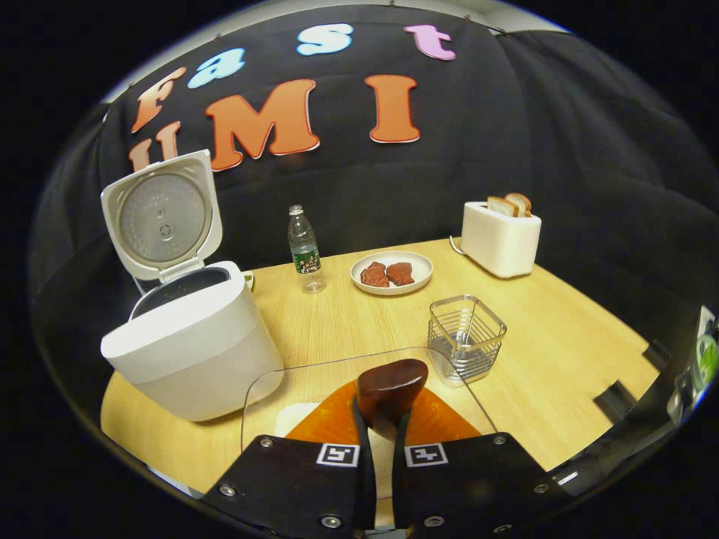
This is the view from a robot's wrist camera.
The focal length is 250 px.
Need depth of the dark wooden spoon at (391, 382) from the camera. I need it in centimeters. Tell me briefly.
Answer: That's 9.2 centimeters.
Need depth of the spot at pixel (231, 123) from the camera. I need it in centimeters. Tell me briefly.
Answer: That's 51.8 centimeters.
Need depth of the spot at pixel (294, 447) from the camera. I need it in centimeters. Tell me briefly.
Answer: That's 6.2 centimeters.
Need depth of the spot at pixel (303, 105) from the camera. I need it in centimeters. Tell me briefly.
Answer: That's 53.2 centimeters.
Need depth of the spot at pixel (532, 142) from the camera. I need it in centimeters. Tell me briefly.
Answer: That's 62.1 centimeters.
